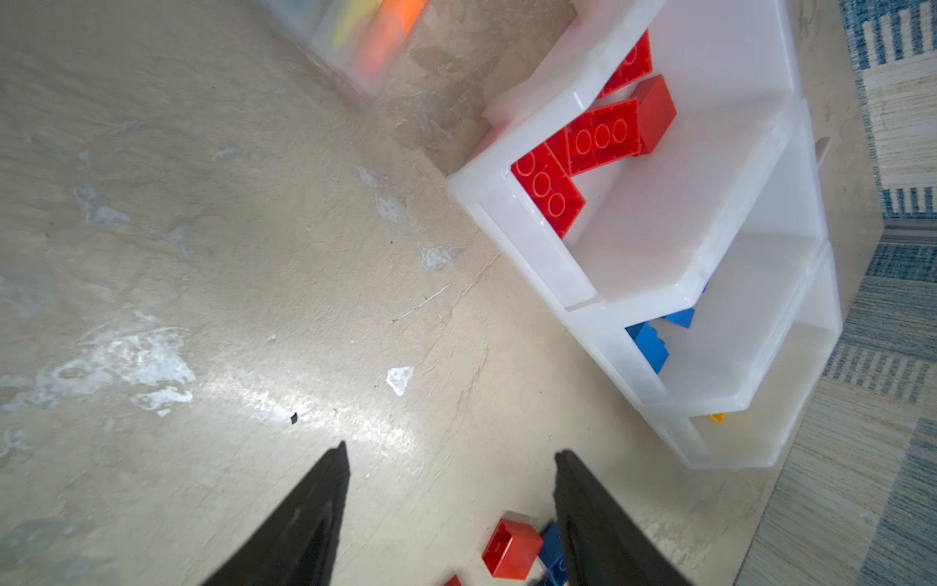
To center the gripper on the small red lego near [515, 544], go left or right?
Pretty sure it's right.
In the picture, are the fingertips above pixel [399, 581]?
Yes.
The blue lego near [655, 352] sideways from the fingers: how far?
Best guess: 15.9 cm right.
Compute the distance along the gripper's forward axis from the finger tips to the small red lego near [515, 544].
Around 7.5 cm forward.
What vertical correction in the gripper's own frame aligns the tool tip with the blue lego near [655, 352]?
The gripper should go 6.8 cm down.
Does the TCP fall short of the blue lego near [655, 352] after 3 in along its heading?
Yes.
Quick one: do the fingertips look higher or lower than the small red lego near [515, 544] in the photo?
In the photo, the fingertips appear higher than the small red lego near [515, 544].
